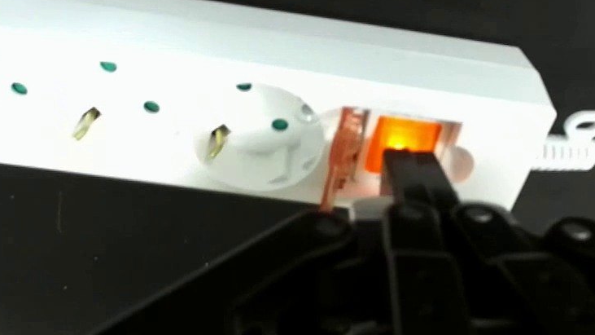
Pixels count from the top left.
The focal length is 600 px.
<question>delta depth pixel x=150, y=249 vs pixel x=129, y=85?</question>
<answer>Looks like 8.1 centimetres.</answer>
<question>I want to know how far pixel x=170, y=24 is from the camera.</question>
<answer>Estimated at 17.6 centimetres.</answer>
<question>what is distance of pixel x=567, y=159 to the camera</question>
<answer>Around 20.2 centimetres.</answer>
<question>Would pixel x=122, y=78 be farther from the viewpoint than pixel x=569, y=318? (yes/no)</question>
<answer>Yes</answer>
